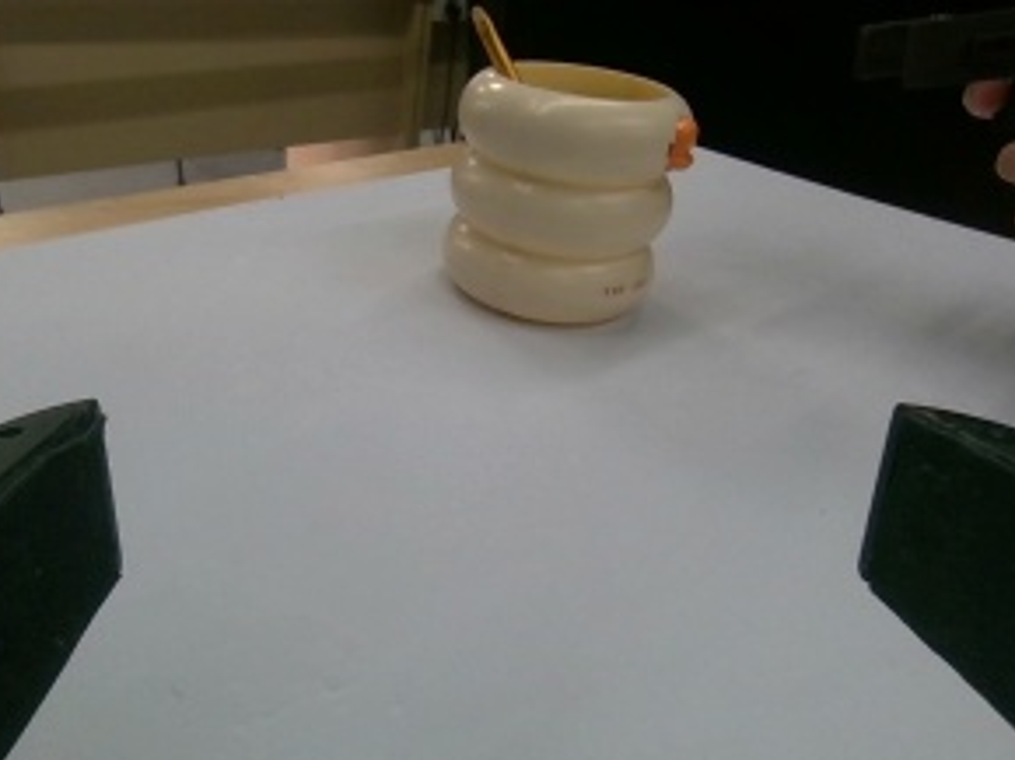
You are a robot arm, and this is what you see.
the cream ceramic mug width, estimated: 97 mm
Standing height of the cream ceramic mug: 98 mm
